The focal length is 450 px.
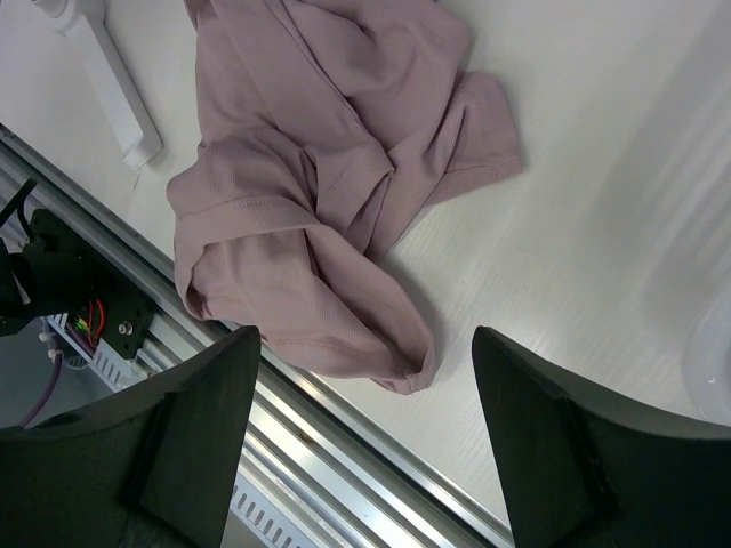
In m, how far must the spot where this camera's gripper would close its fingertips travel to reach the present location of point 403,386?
0.153

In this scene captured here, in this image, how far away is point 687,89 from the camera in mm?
245

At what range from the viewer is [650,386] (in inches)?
10.40

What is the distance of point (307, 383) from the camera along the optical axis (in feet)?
1.226

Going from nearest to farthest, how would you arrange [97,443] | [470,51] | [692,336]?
[97,443], [692,336], [470,51]

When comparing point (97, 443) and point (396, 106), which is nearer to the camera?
point (97, 443)

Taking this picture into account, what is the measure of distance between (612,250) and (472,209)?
0.089 meters

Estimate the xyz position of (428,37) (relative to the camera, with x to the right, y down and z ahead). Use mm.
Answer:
(38, -157, 289)

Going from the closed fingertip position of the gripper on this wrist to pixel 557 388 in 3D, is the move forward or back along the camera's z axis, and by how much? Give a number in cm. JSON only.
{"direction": "back", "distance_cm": 5.8}

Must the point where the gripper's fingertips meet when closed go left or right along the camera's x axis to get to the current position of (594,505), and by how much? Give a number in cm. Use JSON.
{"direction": "right", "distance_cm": 3.8}

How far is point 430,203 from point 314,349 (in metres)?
0.132

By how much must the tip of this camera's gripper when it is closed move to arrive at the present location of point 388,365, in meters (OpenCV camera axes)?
(0.014, 0.038, 0.148)

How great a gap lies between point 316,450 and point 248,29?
32.6 cm

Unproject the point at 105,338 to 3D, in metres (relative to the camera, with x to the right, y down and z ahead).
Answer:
(-0.271, 0.061, 0.455)

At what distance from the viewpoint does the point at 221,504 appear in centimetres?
11.2

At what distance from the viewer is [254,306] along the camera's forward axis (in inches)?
12.64

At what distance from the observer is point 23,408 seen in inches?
21.26

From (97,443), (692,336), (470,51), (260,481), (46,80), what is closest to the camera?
(97,443)

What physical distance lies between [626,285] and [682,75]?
120mm

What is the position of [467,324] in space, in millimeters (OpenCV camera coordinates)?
(67, 31, 307)

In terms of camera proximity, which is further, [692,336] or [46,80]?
[46,80]

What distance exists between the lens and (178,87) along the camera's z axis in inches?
15.71

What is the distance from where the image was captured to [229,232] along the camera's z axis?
0.295 meters

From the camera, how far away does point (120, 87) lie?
40.2cm

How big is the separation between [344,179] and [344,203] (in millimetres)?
16

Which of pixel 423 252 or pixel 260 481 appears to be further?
pixel 260 481

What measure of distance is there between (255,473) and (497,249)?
287 millimetres
